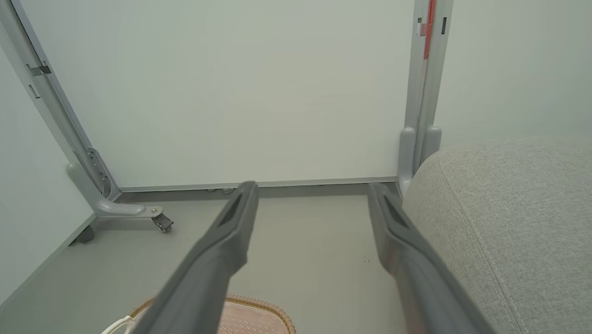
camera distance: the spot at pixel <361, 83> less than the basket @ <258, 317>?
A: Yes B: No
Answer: B
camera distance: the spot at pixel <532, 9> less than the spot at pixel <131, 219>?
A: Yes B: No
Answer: A
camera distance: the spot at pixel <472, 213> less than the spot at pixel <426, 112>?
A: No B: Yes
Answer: B
